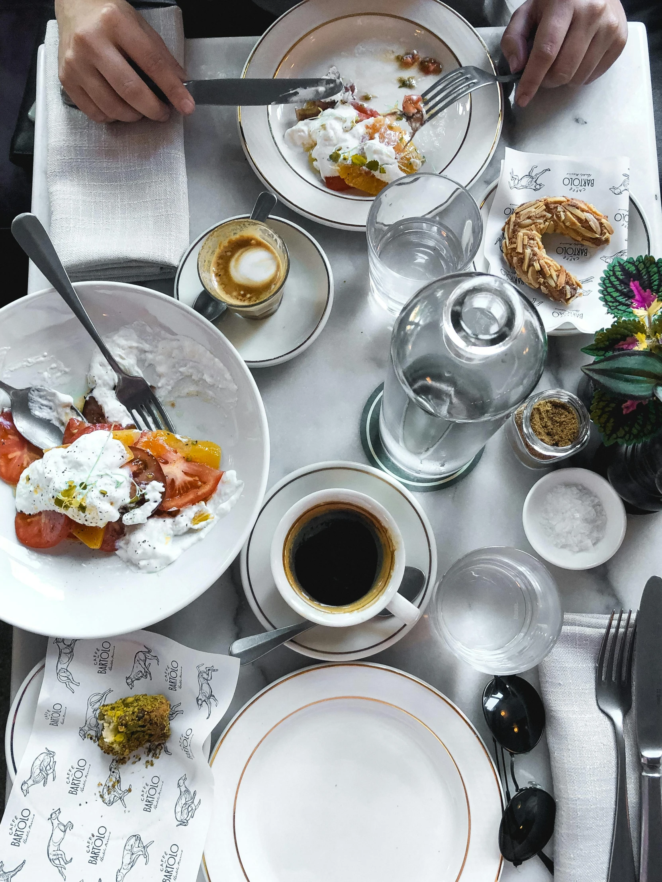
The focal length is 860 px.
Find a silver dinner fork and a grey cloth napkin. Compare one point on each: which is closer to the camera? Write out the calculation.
Silver dinner fork: at (61, 282), depth: about 62.2 cm
Grey cloth napkin: at (116, 181), depth: about 69.0 cm
Depths: 62.2 < 69.0
Closer: silver dinner fork
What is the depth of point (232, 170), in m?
0.728
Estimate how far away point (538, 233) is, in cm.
68.4
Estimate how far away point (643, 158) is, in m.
0.733
